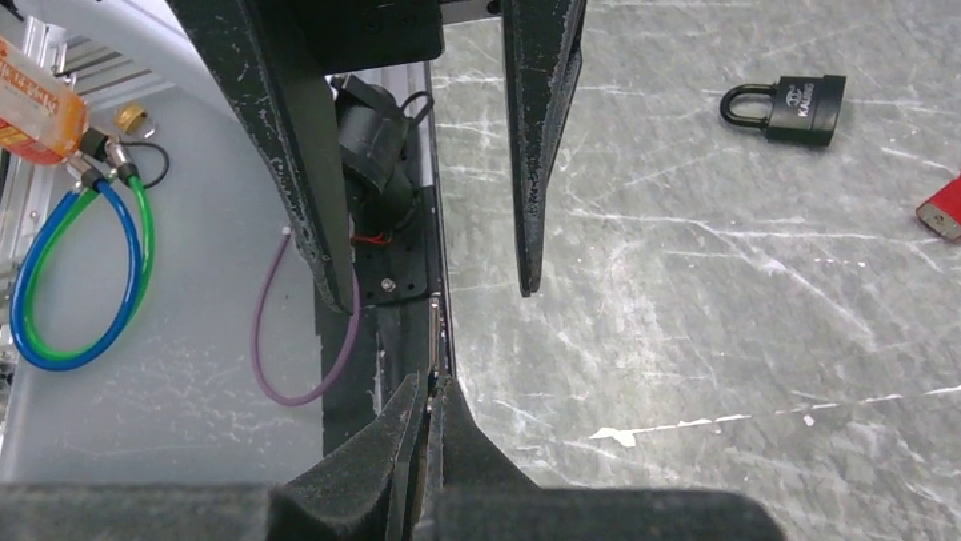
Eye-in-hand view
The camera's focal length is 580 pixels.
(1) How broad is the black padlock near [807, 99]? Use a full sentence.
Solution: The black padlock near [807, 99] is roughly 2.1 inches across.
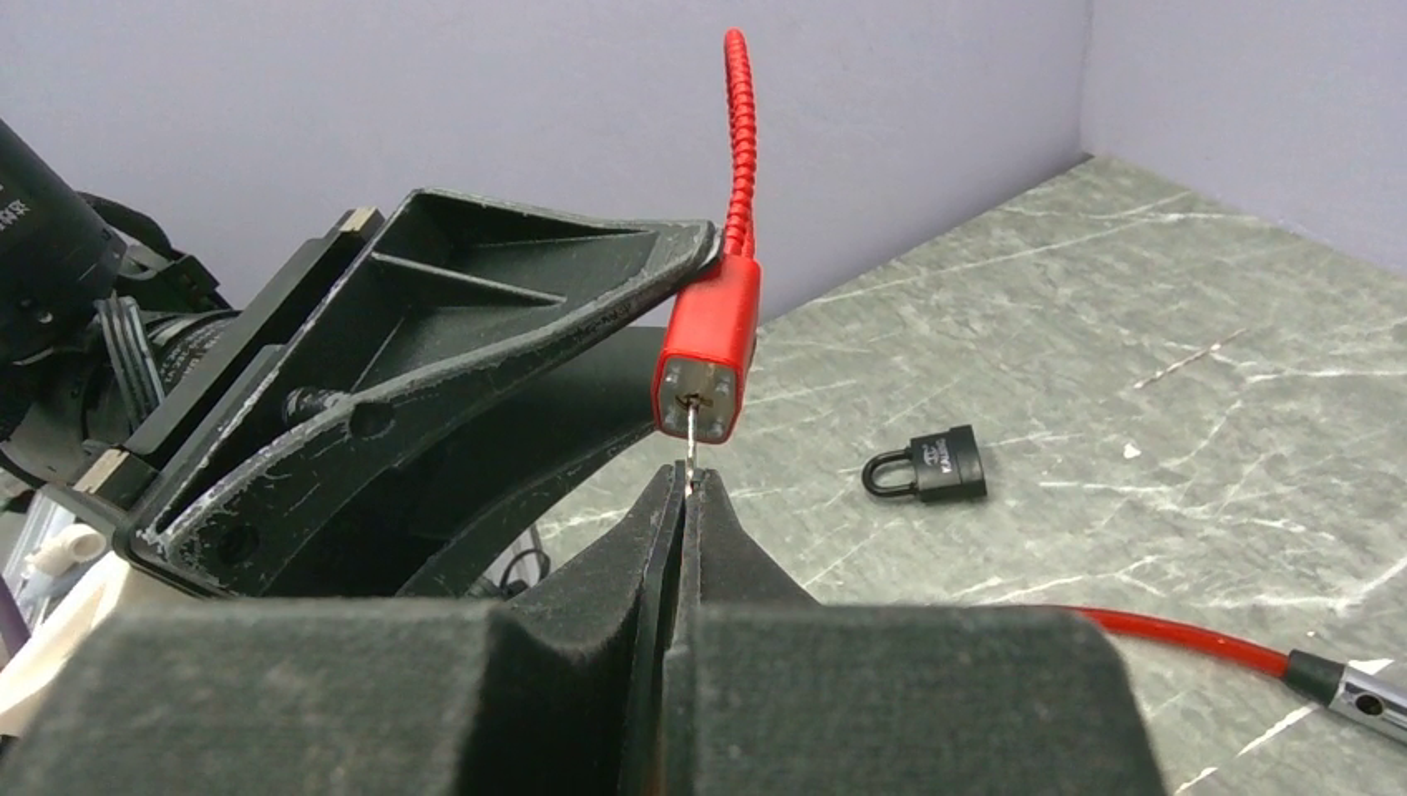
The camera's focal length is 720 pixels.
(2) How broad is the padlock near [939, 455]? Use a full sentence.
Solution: The padlock near [939, 455] is roughly 1.9 inches across.
